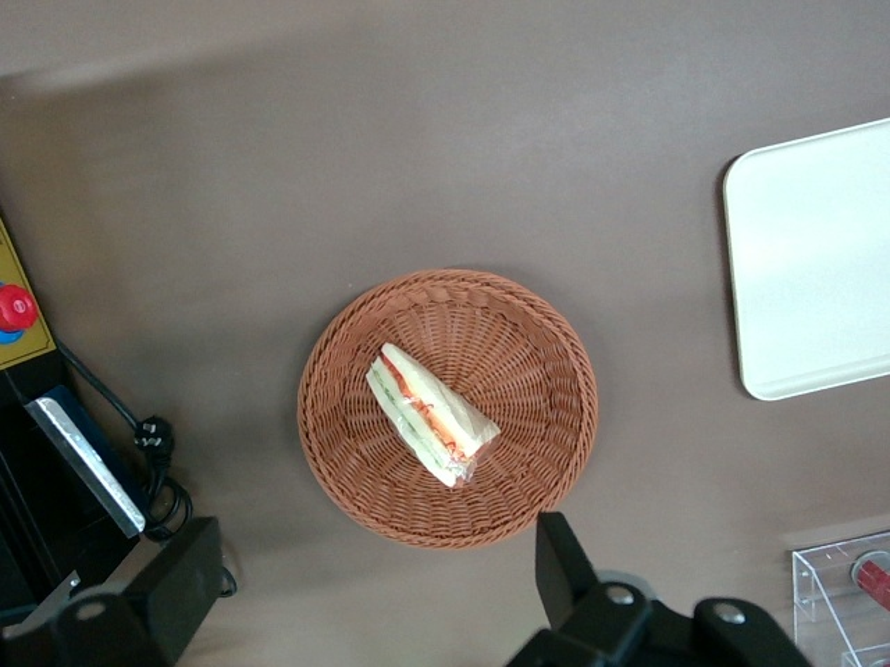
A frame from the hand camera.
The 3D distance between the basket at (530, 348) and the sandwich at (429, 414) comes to 139 mm.
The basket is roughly 292 mm across.
